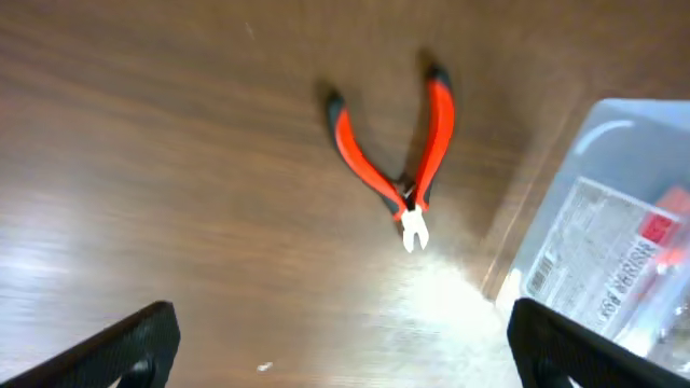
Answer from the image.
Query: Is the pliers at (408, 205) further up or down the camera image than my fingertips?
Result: In the camera image, the pliers at (408, 205) appears further up.
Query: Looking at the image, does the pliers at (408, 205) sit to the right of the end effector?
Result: yes
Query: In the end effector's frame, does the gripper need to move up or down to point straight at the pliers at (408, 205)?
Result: You'd move down.
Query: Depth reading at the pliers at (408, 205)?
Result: It's roughly 0.213 m from the lens.
